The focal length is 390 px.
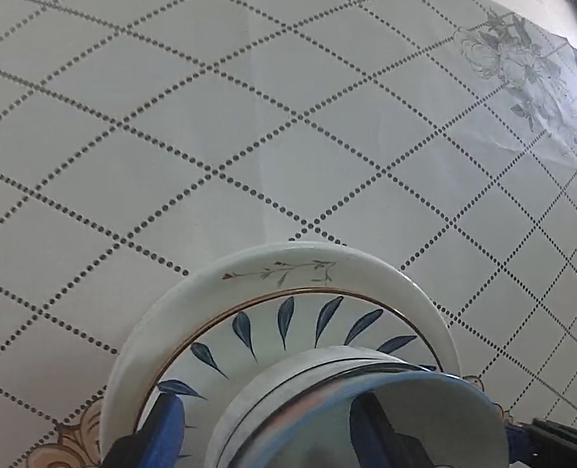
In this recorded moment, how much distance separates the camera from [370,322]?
189mm

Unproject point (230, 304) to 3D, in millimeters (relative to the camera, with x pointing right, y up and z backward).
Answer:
(-25, -30, -162)

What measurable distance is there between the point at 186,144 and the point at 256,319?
10.3 cm

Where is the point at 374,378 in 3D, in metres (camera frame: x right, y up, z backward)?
(0.025, -0.041, -0.104)

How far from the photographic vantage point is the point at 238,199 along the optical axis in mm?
210

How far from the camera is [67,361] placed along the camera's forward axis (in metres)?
0.176

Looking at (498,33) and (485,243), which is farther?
(498,33)

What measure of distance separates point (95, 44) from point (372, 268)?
0.671ft

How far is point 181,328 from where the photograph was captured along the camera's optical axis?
154 millimetres

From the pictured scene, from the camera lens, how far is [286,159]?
0.220 metres

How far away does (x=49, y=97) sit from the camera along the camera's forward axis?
18.4 centimetres

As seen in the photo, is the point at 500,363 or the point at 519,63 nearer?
the point at 500,363

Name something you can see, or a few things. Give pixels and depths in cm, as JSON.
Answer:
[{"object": "round table", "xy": [138, 123], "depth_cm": 19.7}]

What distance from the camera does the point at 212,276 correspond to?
6.44 inches

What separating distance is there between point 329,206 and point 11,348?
200mm

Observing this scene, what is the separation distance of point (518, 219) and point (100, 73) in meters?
0.310

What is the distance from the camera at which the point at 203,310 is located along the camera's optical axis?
158 millimetres

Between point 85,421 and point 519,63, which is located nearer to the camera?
point 85,421
